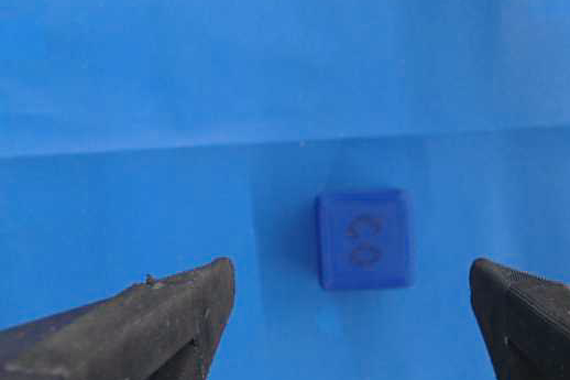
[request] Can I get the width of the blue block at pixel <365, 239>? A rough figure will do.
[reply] ~38 mm
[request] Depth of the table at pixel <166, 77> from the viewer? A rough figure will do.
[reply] ~319 mm
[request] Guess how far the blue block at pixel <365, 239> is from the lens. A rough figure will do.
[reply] ~285 mm
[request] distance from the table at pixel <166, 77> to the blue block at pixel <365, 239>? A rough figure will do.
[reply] ~121 mm
